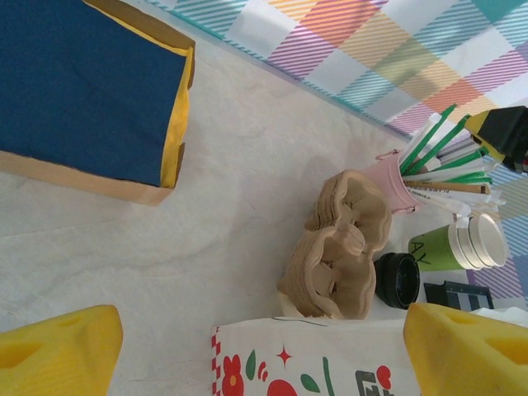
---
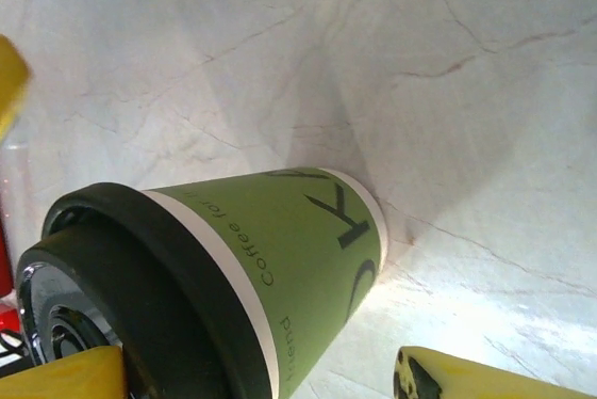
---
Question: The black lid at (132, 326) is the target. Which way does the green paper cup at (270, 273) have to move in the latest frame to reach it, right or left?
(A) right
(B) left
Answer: B

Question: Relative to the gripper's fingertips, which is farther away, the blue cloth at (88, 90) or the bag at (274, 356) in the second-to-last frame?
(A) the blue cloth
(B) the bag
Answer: A

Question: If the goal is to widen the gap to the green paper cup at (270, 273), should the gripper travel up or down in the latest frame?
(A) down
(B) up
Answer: A

